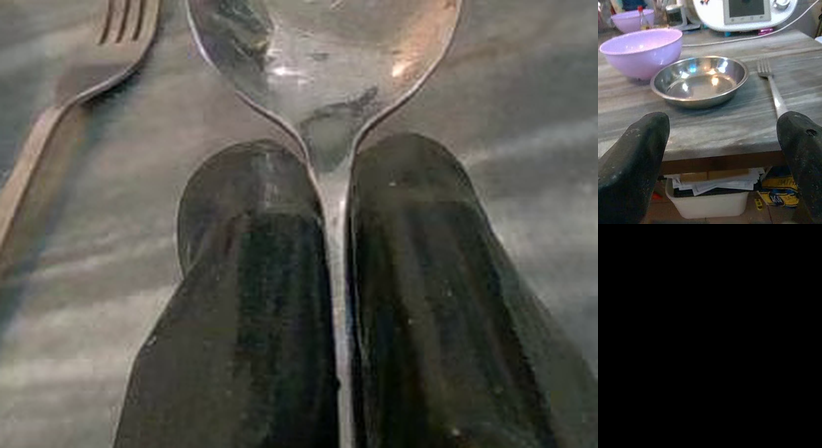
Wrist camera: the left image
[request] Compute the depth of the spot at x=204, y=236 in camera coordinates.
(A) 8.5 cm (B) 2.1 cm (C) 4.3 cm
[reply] A
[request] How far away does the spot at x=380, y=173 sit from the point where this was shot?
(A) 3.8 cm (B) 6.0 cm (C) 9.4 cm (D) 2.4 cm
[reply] C
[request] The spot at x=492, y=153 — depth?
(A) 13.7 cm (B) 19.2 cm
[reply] A
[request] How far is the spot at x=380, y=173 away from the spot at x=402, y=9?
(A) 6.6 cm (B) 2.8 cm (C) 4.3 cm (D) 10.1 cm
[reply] B
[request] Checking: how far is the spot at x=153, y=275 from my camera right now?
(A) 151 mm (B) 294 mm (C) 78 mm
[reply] A
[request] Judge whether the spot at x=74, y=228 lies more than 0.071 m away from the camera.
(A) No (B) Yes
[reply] B
